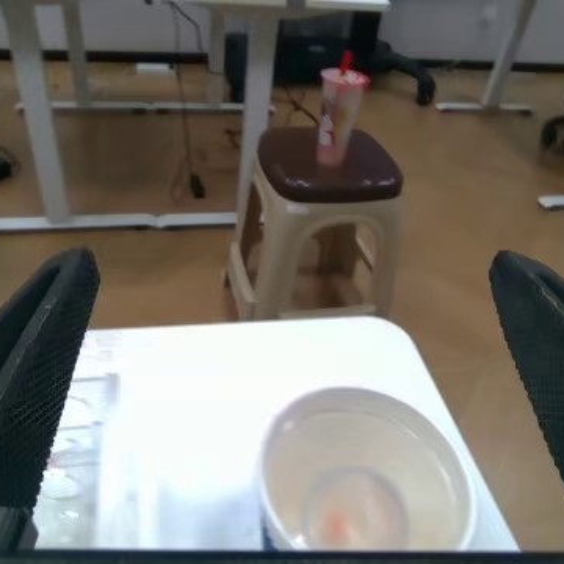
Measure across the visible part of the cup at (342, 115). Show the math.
Real size ≈ 17.8 cm
Endpoints: (339, 162), (345, 72)
Apparent size = √((345 - 339)² + (162 - 72)²) = 90 px
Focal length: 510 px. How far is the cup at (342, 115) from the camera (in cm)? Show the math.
Depth = focal length · real size / apparent size = 510 · 17.8 / 90 = 100.9 cm
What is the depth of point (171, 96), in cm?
250.7
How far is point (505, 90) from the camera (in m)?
2.94
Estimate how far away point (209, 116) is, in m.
2.35
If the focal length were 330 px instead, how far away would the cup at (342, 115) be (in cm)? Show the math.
Depth = focal length · real size / apparent size = 330 · 17.8 / 90 = 65.3 cm
